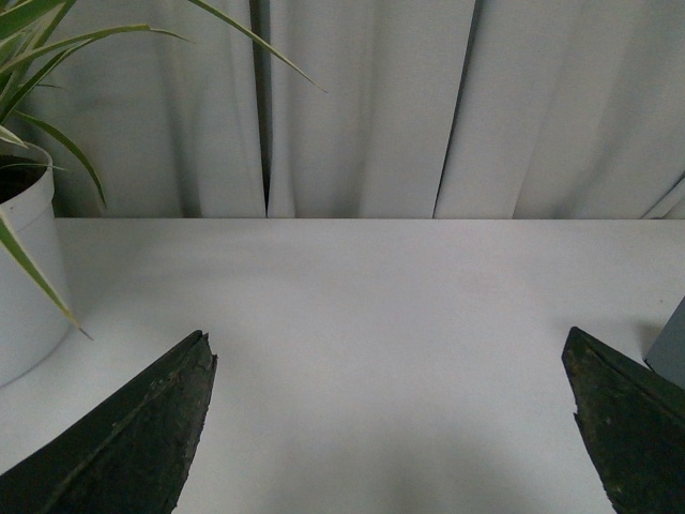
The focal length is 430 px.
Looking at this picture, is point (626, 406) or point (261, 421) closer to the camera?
point (626, 406)

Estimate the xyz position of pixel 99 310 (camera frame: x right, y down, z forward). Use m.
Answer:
(-0.212, 0.041, 0.371)

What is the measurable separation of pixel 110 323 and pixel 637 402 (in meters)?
0.377

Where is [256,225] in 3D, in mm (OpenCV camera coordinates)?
(-104, -46, 517)

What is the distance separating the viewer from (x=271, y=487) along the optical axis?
25.5 centimetres

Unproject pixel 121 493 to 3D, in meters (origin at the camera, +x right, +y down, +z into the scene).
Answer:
(-0.035, 0.037, 0.067)

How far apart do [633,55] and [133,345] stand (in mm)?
560

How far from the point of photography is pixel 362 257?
1.553 ft

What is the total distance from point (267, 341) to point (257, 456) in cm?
10.4

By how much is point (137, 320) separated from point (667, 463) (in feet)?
1.224

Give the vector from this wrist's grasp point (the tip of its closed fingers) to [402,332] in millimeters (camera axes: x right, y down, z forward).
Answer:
(43, 42, 273)

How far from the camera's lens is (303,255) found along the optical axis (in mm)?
470

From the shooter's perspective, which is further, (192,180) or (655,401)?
(192,180)

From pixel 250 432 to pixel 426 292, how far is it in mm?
220

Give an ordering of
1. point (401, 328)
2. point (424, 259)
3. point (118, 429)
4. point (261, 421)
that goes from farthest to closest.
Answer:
1. point (424, 259)
2. point (401, 328)
3. point (261, 421)
4. point (118, 429)

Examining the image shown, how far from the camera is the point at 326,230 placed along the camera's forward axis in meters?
0.518

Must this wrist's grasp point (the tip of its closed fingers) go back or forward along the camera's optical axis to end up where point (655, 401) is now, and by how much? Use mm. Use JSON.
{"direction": "back", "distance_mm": 28}

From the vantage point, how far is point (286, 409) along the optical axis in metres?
0.301

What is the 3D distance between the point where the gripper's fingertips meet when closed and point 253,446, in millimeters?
212

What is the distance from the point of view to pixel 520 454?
0.281m

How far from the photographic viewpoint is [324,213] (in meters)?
0.546

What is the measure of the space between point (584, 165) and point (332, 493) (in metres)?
0.481

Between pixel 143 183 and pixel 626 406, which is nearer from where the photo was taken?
pixel 626 406

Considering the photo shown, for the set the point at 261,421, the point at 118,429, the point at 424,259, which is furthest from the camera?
the point at 424,259

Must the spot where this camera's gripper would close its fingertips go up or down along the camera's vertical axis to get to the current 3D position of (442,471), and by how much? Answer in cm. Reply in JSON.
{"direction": "down", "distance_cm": 11.4}

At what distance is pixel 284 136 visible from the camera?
460mm

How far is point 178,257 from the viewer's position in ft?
1.474
